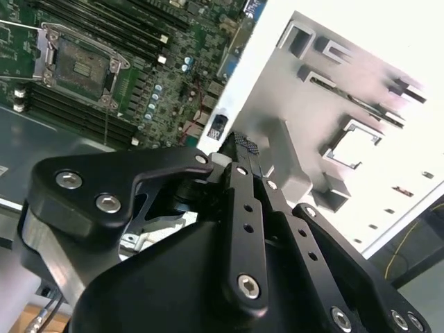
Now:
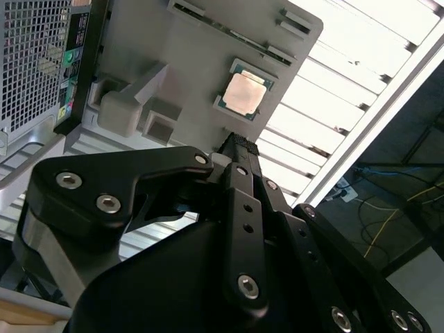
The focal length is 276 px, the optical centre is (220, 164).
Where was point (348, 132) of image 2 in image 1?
[432, 175]
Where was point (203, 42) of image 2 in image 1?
[321, 104]
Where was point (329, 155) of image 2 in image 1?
[412, 195]
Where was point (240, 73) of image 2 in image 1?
[353, 131]
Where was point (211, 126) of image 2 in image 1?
[314, 172]
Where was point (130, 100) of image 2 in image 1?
[303, 175]
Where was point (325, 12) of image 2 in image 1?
[432, 80]
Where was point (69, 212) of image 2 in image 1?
on the gripper
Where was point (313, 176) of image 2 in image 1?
[393, 212]
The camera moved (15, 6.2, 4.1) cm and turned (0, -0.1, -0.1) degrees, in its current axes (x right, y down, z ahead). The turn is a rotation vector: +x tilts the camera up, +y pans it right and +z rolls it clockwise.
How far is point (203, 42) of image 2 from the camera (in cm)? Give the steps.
Same point in image 1: (321, 104)
Lens distortion: small
With the camera's turn undone = (321, 104) rotated by (0, 0.1, 0.1) degrees = (322, 104)
Shift in x = 322 - 203 = 119 px
Pixels from centre = 322 - 220 = 102 px
Depth = (focal length * move right - pixels from centre * move ahead) / shift = (276 * 15 - 102 * 4.1) / 119 = (4140 - 418.2) / 119 = 3721.8 / 119 = 31.3 cm
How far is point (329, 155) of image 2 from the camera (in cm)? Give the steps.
Same point in image 1: (412, 195)
Lens distortion: small
With the camera's turn undone = (412, 195) rotated by (0, 0.1, 0.1) degrees = (413, 195)
Shift in x = 413 - 329 = 84 px
Pixels from centre = 413 - 220 = 193 px
Depth = (focal length * move right - pixels from centre * move ahead) / shift = (276 * 15 - 193 * 4.1) / 84 = (4140 - 791.3) / 84 = 3348.7 / 84 = 39.9 cm
